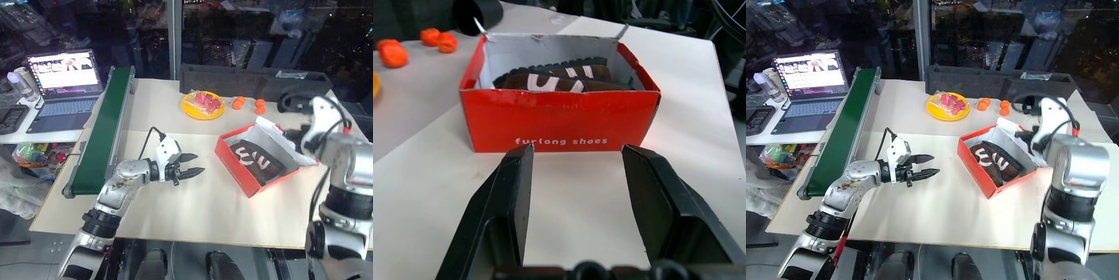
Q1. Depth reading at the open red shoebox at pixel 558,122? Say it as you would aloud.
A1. twenty-three centimetres

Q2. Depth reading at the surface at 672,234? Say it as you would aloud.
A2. six centimetres

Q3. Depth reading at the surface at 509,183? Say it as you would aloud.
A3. seven centimetres

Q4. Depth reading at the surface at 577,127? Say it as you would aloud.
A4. twenty-four centimetres

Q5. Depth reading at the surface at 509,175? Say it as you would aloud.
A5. seven centimetres

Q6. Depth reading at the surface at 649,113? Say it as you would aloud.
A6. twenty-four centimetres

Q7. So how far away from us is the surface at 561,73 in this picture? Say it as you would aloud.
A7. twenty-nine centimetres

